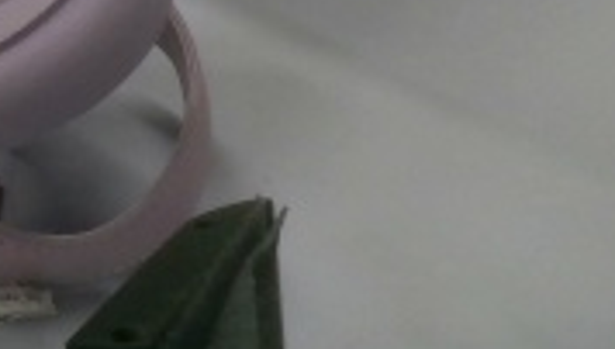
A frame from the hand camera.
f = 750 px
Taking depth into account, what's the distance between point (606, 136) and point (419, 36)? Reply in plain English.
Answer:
Somewhere around 5.5 centimetres.
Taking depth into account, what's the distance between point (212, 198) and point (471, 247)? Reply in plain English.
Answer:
Somewhere around 5.7 centimetres.
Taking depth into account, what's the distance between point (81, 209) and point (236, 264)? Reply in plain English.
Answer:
Somewhere around 9.6 centimetres.
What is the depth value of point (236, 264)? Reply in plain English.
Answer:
8.6 centimetres or so.
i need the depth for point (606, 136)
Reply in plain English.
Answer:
15.7 centimetres, roughly.
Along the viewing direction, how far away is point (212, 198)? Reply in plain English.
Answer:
The depth is 16.8 centimetres.
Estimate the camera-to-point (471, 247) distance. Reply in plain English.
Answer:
14.8 centimetres from the camera.
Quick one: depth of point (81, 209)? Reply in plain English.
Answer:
17.4 centimetres from the camera.
